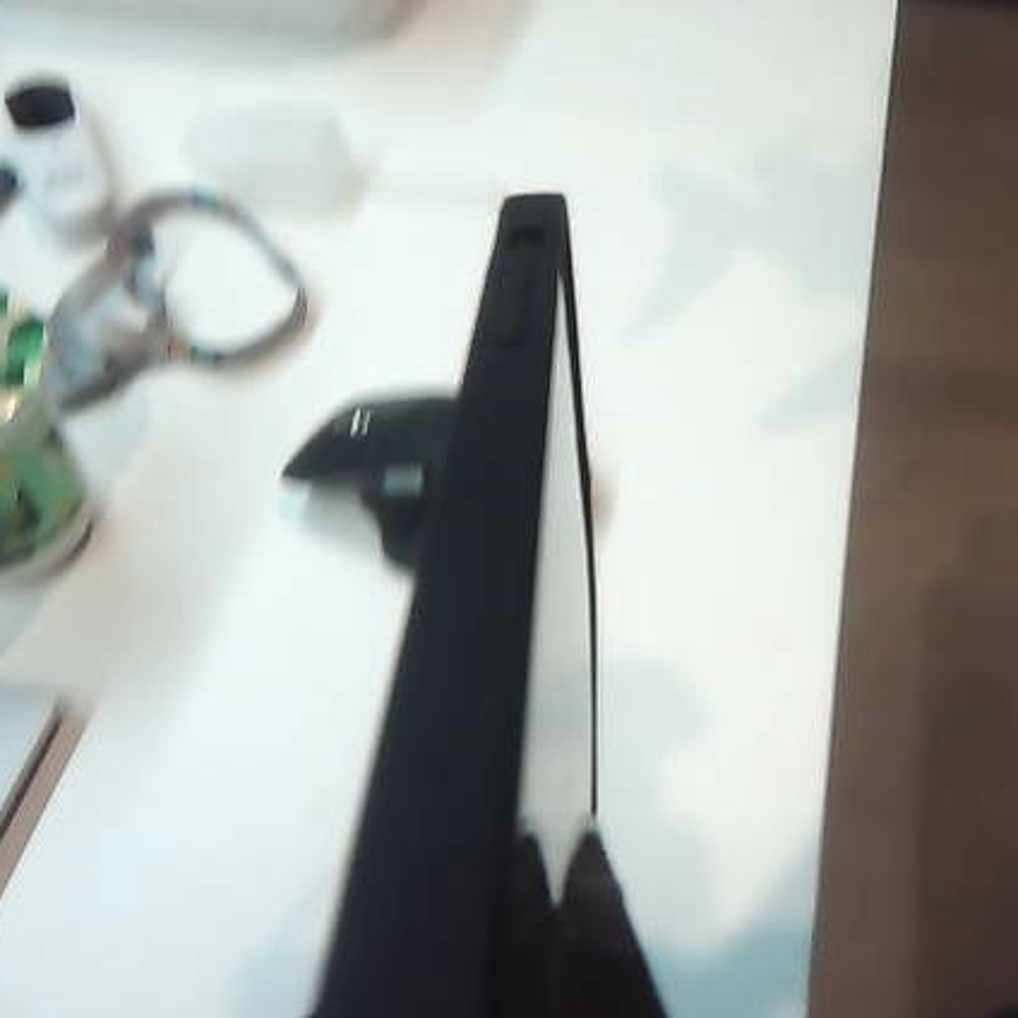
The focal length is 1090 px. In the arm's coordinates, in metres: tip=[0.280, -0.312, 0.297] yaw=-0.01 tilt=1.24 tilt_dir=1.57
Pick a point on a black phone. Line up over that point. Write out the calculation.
Black phone: at (495, 611)
Where the gripper would land: (514, 880)
Error right in the image ~ 0.000 m
Error up in the image ~ 0.012 m
Image right, in the arm's axes = (cos(yaw), sin(yaw)) = (cos(-0.01), sin(-0.01)) = (1.000, -0.010)
Image up, in the arm's axes = (-sin(yaw), cos(yaw)) = (0.010, 1.000)
Move = error right * image right + error up * image up = 0.000 * (1.000, -0.010) + 0.012 * (0.010, 1.000) = (0.000, 0.012) m
Target = tip + move = (0.280, -0.312) + (0.000, 0.012) = (0.280, -0.300) m
Distance to move = sqrt(0.000**2 + 0.012**2) = 0.012 m
Already lined up (within 0.02 m)? 0.012 < 0.02, so yes
